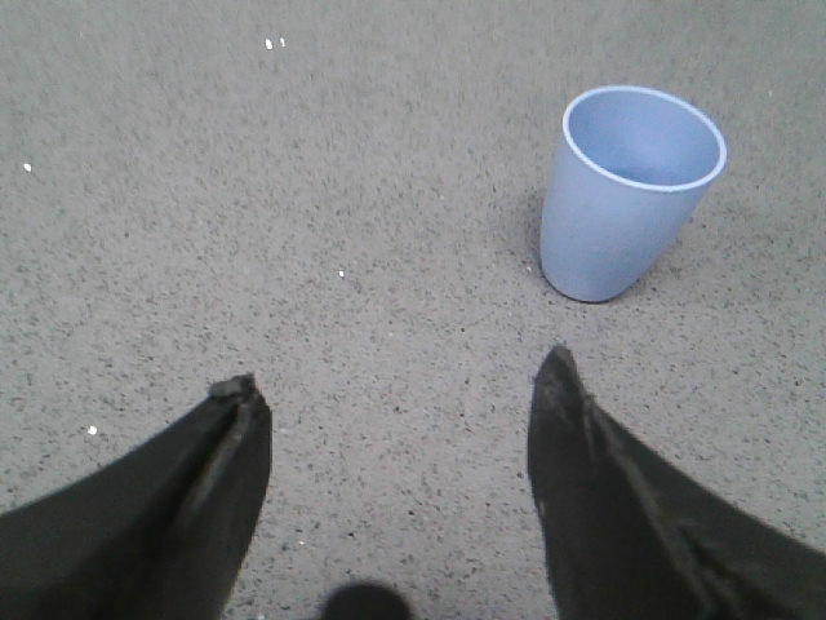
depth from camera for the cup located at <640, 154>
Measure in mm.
351 mm
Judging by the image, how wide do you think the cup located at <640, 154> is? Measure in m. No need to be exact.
0.07 m
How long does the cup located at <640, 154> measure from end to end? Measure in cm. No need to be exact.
12 cm
